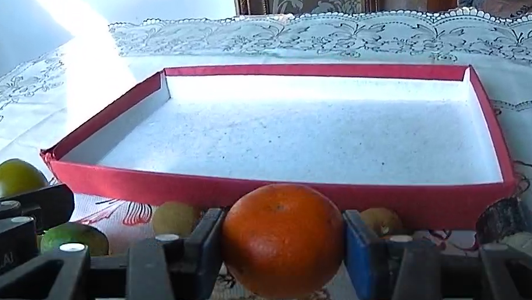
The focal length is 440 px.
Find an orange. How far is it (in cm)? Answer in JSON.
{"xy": [284, 232], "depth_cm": 11.9}
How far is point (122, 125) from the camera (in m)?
0.38
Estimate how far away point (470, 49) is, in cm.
50.6
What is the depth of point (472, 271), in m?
0.08
